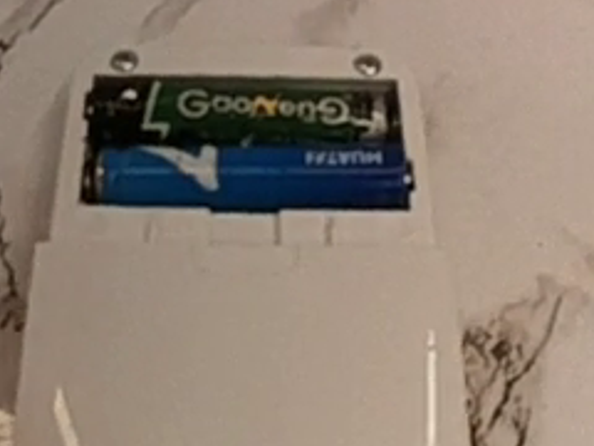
Longest side of the blue battery at (347, 174) — how long? 4.5 cm
